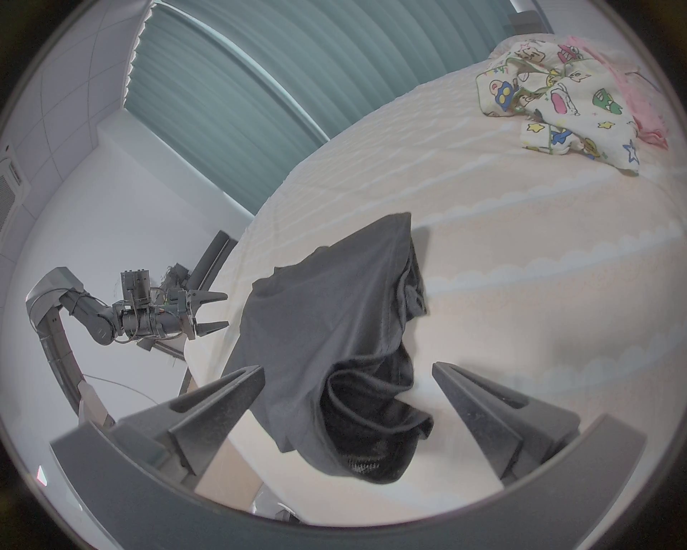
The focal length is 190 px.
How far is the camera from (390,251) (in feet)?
0.509

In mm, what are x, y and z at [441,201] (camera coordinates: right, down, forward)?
(110, -82, 185)

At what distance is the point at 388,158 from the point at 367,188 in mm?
95

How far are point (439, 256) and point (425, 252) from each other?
15 millimetres

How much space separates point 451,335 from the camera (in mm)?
116

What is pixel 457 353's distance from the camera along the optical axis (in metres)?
0.107

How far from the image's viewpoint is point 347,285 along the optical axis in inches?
6.88

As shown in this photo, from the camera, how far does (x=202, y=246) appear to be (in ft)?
6.732

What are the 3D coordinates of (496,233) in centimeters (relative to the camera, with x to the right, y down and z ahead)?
(12.9, -3.5, 12.7)

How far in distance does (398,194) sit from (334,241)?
0.384 feet

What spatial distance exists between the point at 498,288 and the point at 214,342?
0.569 meters

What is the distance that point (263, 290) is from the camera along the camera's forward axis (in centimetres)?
30.6

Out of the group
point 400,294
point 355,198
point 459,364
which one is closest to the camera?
point 459,364

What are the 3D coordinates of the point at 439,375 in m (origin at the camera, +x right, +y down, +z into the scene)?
(0.049, 0.051, 0.081)

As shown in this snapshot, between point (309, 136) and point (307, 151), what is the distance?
0.154 m

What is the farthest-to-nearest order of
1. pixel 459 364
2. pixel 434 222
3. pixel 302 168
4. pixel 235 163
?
1. pixel 235 163
2. pixel 302 168
3. pixel 434 222
4. pixel 459 364

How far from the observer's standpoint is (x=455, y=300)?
0.415 ft

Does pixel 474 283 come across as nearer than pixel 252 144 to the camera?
Yes

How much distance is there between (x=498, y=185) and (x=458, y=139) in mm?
145

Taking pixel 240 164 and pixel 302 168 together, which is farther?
pixel 240 164

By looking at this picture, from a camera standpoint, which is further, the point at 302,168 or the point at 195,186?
the point at 195,186

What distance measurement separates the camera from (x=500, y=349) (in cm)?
9.0

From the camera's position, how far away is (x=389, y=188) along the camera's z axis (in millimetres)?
266
